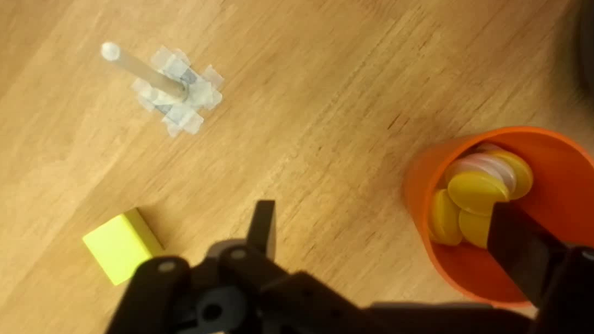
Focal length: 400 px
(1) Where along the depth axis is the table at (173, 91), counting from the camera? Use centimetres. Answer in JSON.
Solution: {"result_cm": 22.6}
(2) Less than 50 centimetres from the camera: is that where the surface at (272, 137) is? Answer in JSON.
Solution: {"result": true}
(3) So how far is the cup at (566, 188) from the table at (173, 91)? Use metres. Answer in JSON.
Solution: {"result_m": 0.203}
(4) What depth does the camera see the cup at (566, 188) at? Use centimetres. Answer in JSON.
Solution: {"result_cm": 17.9}
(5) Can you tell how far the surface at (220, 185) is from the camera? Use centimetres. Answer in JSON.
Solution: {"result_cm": 25.2}
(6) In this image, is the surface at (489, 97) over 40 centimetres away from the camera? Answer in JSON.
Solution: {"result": false}
